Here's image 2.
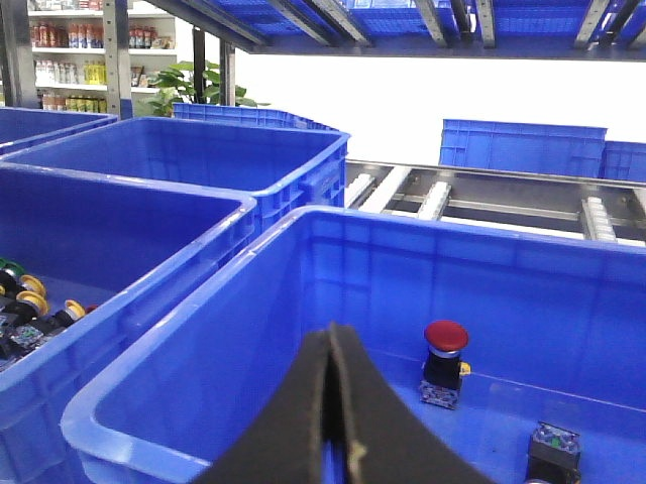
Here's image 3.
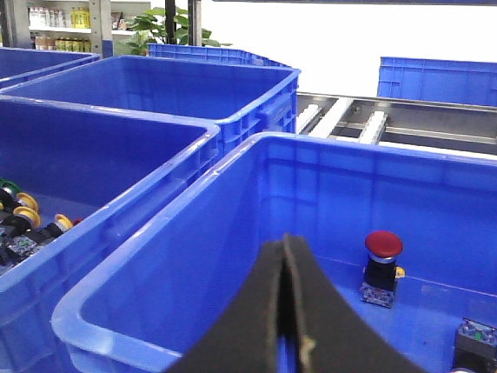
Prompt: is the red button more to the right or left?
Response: right

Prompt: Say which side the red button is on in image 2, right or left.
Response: right

